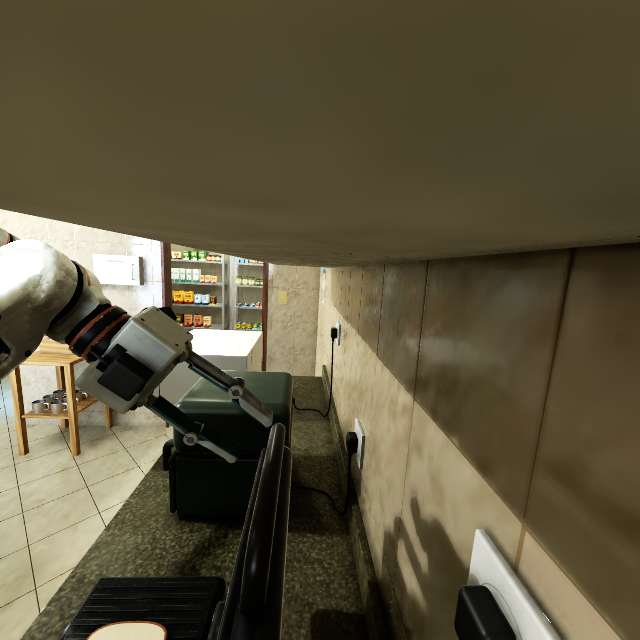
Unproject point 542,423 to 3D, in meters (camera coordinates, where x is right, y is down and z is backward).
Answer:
(0.141, 0.066, -0.190)

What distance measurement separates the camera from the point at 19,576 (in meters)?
1.417

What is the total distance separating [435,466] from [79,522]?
2.286m

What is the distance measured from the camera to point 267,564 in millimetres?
251

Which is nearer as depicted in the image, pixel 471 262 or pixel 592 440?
pixel 592 440

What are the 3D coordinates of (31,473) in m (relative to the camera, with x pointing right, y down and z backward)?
(-2.014, 1.072, -2.091)

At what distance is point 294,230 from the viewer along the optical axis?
0.161 meters

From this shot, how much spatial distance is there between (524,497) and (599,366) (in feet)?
0.354

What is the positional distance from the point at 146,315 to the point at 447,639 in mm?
442

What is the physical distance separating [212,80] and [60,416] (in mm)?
3042

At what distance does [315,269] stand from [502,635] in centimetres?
251.6

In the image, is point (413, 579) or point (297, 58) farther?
point (413, 579)

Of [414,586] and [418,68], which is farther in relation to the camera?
[414,586]

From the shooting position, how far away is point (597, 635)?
15.2 cm

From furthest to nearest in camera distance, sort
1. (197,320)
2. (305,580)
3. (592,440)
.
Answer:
(197,320) → (305,580) → (592,440)

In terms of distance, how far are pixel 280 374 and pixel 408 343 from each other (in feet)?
1.761

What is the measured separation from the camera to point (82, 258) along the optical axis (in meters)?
2.493

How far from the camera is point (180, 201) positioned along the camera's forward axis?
0.334ft

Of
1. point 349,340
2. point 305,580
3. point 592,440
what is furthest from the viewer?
point 349,340

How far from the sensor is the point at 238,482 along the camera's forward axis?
2.310ft

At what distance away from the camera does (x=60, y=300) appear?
0.934 ft

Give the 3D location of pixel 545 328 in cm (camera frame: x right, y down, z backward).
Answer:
(14.4, 0.5, -19.1)

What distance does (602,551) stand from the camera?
0.492 ft
